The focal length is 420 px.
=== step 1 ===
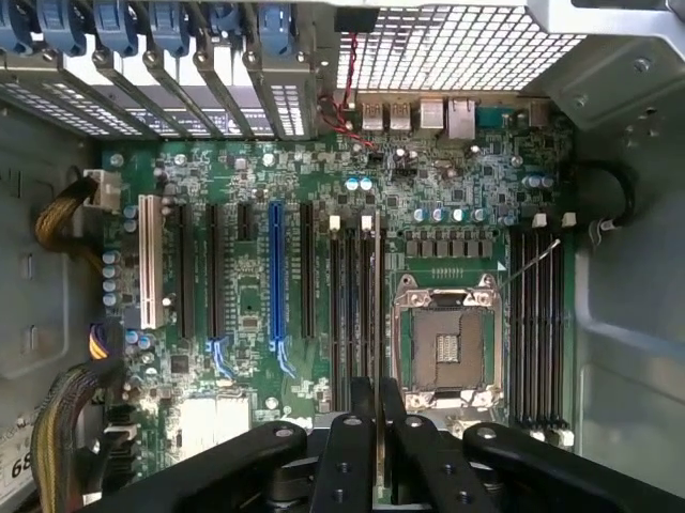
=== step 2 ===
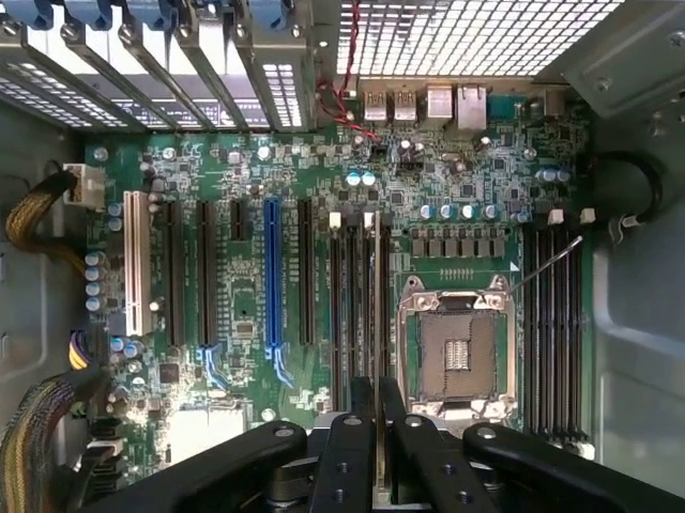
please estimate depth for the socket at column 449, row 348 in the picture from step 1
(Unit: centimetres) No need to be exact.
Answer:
The socket at column 449, row 348 in the picture from step 1 sits about 29 centimeters away.
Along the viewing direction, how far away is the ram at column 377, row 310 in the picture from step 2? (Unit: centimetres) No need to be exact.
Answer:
It's roughly 27 centimeters from the lens.
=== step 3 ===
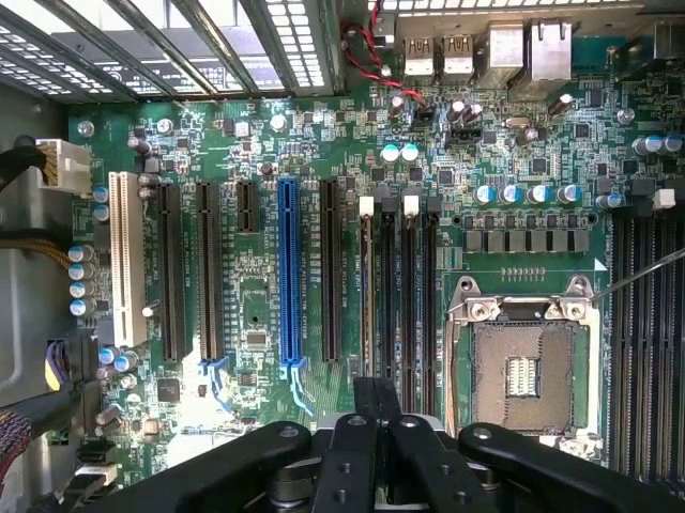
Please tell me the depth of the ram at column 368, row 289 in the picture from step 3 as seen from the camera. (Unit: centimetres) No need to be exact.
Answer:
Its depth is about 21 centimeters.
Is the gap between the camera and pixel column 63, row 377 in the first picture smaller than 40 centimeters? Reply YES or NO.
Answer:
YES
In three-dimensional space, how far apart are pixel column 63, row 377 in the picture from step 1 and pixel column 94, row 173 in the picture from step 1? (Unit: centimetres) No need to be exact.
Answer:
Straight line: 12 centimeters.
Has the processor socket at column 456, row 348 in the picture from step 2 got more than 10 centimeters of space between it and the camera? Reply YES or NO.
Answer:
YES
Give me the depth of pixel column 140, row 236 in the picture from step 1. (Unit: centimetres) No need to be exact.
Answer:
27 centimeters from the camera.
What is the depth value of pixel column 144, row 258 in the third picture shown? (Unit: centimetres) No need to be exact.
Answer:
About 22 centimeters.
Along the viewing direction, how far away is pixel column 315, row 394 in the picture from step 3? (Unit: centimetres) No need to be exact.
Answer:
Around 22 centimeters.
